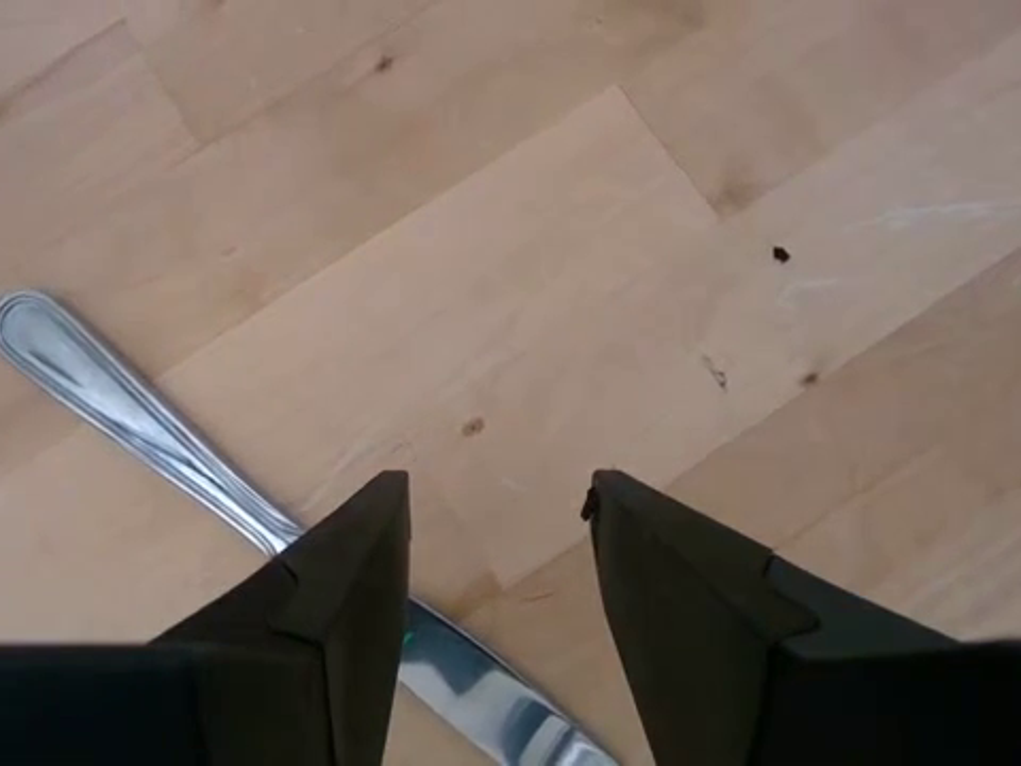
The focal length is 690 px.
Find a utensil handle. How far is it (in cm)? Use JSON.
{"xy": [43, 339], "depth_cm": 18.0}
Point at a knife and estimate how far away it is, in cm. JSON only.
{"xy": [464, 681], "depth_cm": 16.5}
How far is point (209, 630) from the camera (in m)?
0.060
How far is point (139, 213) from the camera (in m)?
0.185
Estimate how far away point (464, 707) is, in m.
0.165
